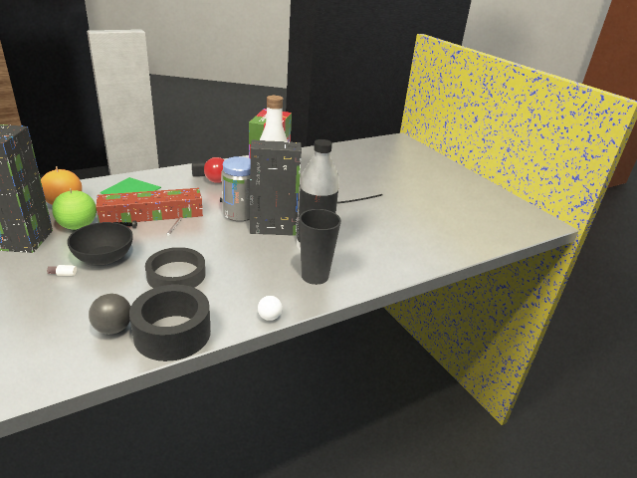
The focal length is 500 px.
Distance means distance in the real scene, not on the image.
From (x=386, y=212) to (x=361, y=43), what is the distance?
1025 mm

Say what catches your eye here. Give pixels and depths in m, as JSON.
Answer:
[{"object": "ball", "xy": [109, 314], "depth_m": 0.677}, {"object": "bowl", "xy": [101, 242], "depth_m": 0.883}, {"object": "box", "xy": [274, 186], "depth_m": 0.910}, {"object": "plug", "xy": [62, 270], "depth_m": 0.802}]

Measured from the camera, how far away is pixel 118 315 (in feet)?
2.241

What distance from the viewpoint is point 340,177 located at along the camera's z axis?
1.207m

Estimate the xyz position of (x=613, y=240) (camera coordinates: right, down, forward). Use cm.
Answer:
(138.9, 0.7, 235.4)

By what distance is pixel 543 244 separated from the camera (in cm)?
102.7

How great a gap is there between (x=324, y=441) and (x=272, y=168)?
79.4 centimetres

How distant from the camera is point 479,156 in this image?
50.06 inches

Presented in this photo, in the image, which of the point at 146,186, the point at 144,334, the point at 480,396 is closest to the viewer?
the point at 144,334

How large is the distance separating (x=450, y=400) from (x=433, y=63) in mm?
958

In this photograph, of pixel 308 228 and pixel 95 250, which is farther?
pixel 95 250

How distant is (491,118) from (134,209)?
846 mm

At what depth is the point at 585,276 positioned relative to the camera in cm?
208.0

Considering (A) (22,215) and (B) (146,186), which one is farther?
(B) (146,186)

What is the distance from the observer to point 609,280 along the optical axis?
206.8 cm

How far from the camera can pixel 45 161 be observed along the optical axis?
244.4 centimetres

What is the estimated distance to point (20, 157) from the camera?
0.796 meters

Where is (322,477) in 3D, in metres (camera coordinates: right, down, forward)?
(0.011, 0.589, 1.235)
